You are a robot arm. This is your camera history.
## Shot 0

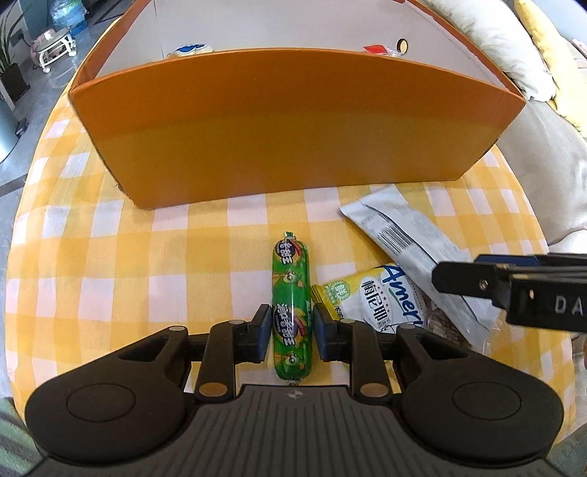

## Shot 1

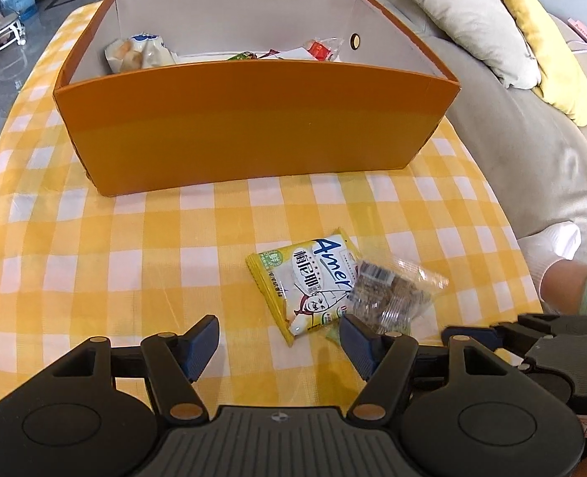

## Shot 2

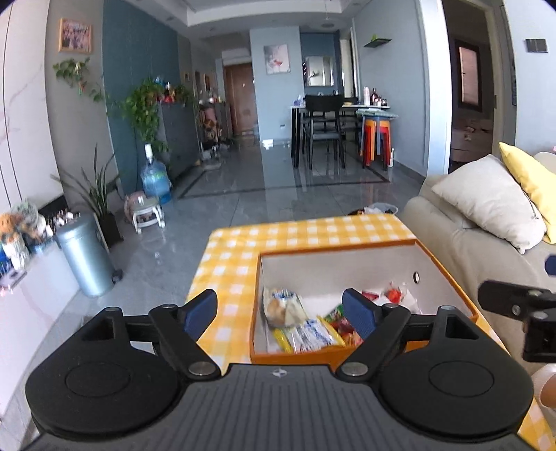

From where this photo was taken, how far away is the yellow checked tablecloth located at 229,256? 64.3 cm
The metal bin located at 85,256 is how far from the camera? 103.9 cm
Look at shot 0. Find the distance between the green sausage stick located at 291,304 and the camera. 14.3 cm
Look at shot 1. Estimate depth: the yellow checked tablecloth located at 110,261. 20.3 cm
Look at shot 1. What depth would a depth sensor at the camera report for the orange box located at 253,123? 20.2 cm
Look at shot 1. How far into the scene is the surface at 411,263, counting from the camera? 25.3 cm
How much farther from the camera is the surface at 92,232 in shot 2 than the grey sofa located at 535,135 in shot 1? 61.8 cm
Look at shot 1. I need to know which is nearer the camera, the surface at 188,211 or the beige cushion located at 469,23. The surface at 188,211
